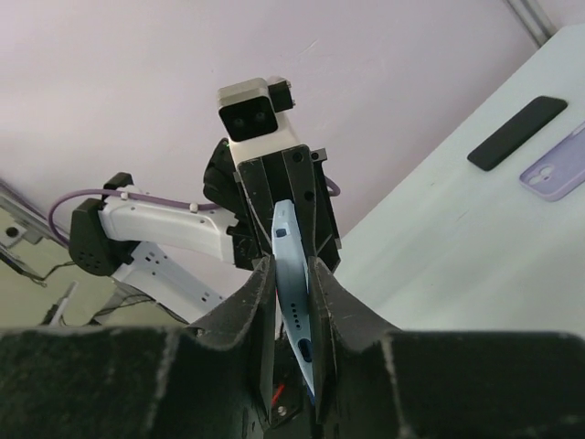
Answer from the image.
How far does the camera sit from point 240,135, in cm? approximately 29.4 cm
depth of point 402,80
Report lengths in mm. approximately 742 mm
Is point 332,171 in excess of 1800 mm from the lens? no
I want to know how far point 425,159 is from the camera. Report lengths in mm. approximately 765 mm
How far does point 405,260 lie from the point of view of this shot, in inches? approximately 23.2 in
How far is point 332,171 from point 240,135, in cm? approximately 53.5 cm
